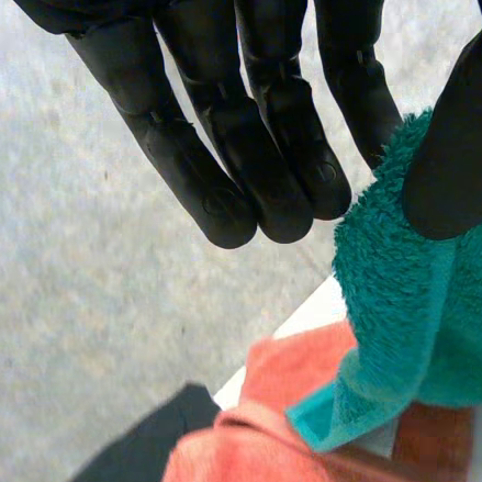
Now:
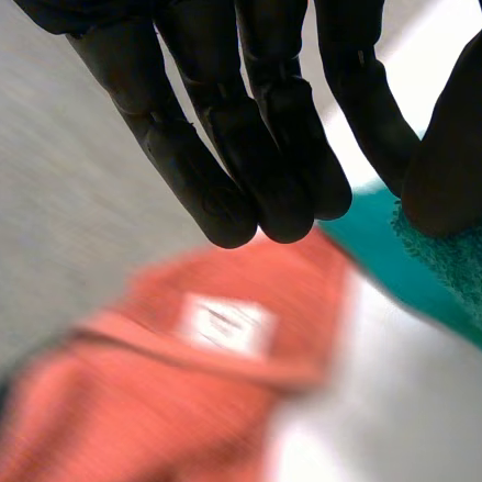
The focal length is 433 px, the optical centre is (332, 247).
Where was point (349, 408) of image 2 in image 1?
out of view
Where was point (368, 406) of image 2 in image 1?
out of view
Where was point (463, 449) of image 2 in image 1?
out of view
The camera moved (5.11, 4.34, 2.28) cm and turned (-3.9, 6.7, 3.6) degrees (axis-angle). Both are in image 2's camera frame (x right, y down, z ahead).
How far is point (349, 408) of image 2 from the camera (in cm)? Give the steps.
Match in image 1: out of view, so can't triangulate
Depth ≈ 23.8 cm
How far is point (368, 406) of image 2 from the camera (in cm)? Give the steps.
Match in image 1: out of view, so can't triangulate
Depth ≈ 23.3 cm
